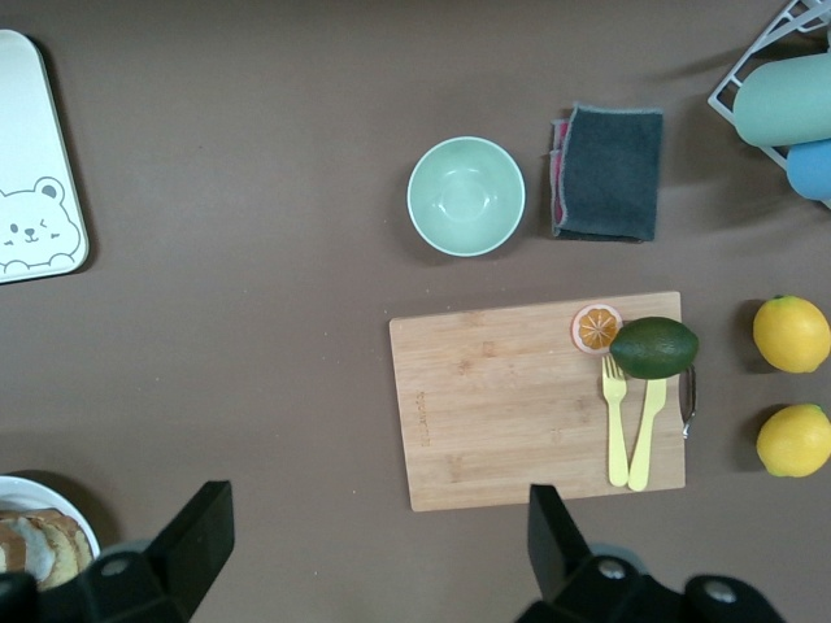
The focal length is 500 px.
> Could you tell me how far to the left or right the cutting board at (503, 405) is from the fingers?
Right by 11.3 centimetres.
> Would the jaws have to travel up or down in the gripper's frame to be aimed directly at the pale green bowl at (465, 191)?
Up.
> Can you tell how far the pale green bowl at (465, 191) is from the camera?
55.0 centimetres.
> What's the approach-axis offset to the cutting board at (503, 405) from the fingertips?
41.4 centimetres.
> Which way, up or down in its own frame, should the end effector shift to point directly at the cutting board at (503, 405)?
Down.
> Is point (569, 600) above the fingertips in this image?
No.
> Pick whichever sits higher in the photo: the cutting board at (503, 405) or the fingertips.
The cutting board at (503, 405).
